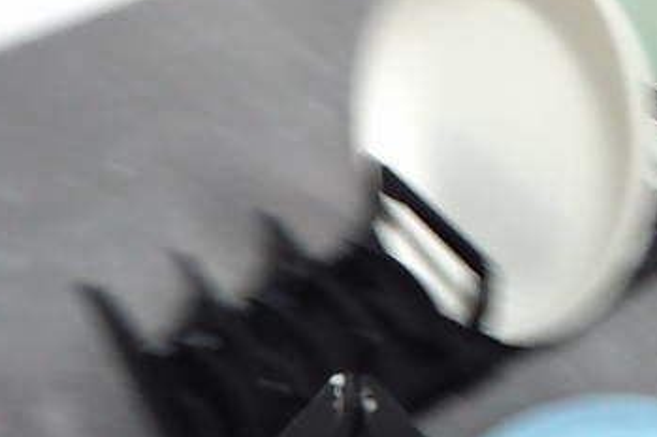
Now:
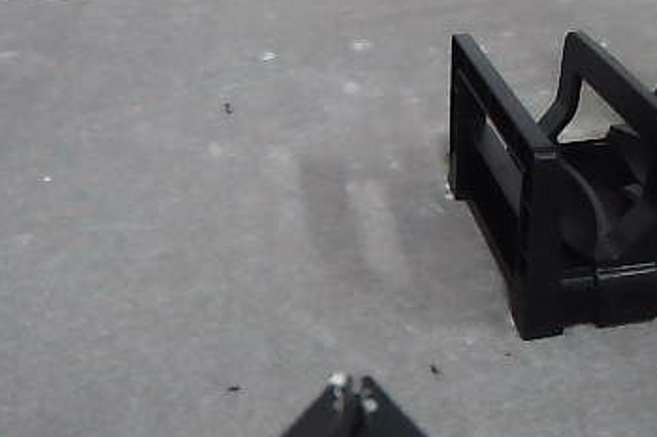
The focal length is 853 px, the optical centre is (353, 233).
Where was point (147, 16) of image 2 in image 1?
out of view
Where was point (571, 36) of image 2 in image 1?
[182, 254]
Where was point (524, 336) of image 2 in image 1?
out of view
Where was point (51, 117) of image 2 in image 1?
out of view
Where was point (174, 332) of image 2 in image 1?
out of view
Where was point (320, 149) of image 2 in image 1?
out of view
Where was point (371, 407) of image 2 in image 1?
on the gripper
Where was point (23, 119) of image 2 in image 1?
out of view
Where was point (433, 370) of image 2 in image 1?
out of view
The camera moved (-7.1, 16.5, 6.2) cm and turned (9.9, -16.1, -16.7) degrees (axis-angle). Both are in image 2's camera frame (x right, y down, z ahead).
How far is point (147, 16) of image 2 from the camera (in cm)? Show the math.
Match in image 1: out of view, so can't triangulate
Depth by eye ~ 66.4 cm
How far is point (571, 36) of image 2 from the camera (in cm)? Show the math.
Match in image 1: (182, 254)
Lens distortion: small
With the camera's turn undone = (182, 254) rotated by (-9.9, 16.1, 16.7) degrees = (400, 385)
Disparity in y = 385 - 36 = 349 px
Pixels from centre = 385 - 233 = 152 px
Depth = (focal length * move down - pixels from centre * move ahead) / disparity = (853 * 16.5 - 152 * 6.2) / 349 = (14074.5 - 942.4) / 349 = 13132.1 / 349 = 37.6 cm
